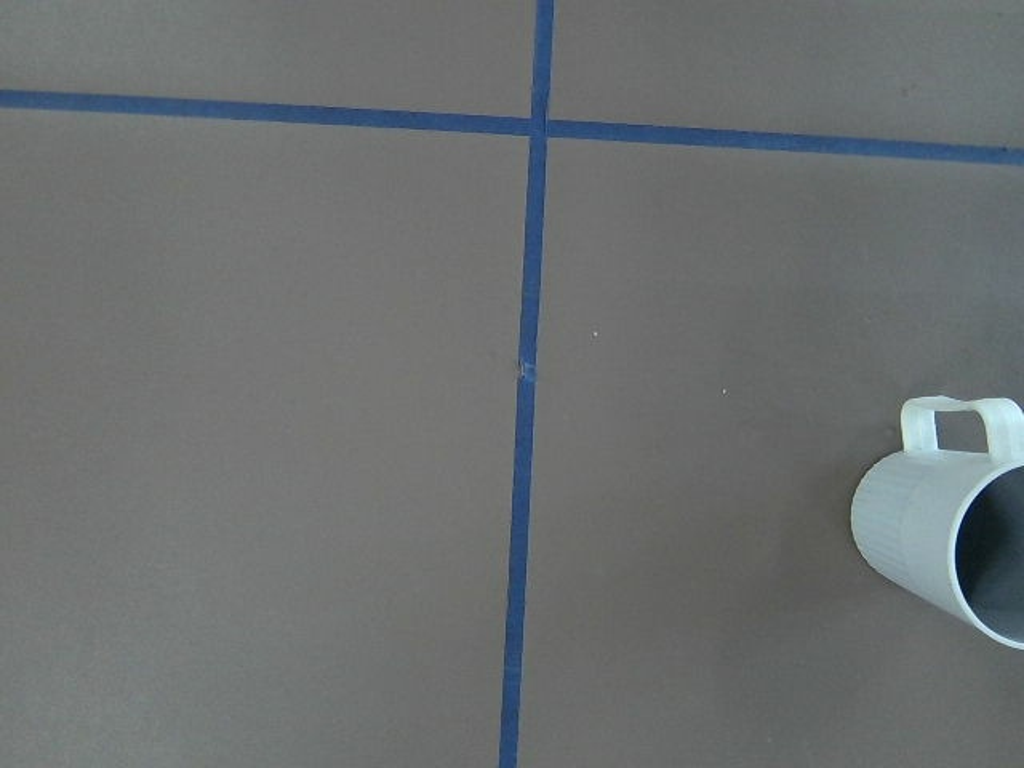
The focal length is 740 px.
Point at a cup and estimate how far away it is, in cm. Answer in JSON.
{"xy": [936, 520], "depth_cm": 33.3}
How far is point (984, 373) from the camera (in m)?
0.416
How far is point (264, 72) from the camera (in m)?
0.404
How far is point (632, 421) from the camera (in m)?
0.410
